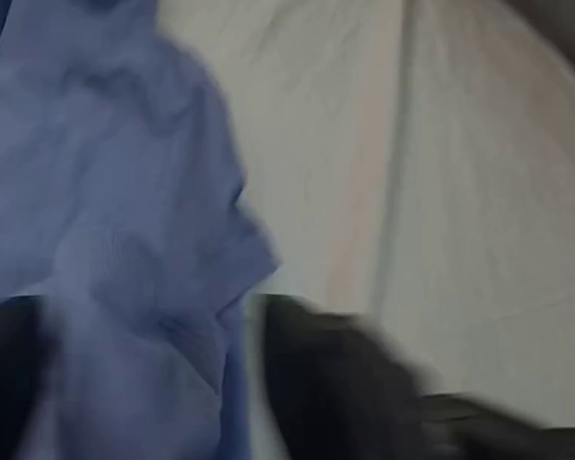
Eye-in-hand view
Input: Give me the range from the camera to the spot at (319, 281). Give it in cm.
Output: 21.2
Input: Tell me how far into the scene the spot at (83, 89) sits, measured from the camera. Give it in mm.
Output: 211
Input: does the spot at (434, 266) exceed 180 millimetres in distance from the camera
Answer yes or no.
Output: Yes
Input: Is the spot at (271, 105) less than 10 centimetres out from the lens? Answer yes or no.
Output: No
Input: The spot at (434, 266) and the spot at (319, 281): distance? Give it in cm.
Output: 7.3
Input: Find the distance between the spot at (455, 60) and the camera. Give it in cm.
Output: 39.6
